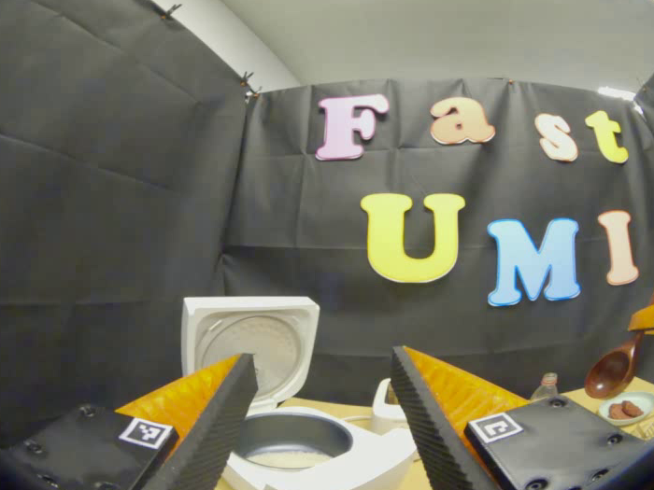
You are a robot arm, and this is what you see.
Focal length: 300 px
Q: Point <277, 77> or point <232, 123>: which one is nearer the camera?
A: Point <232, 123>
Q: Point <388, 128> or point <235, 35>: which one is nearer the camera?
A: Point <388, 128>
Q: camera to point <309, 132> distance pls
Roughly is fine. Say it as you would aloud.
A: One hundred seventeen centimetres
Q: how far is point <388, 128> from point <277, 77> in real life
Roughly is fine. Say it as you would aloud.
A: Two hundred twenty-three centimetres
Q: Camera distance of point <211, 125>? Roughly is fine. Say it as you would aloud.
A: One hundred seven centimetres
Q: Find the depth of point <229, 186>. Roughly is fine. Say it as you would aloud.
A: One hundred twenty centimetres
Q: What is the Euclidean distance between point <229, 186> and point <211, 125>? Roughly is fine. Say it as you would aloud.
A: Thirty-one centimetres
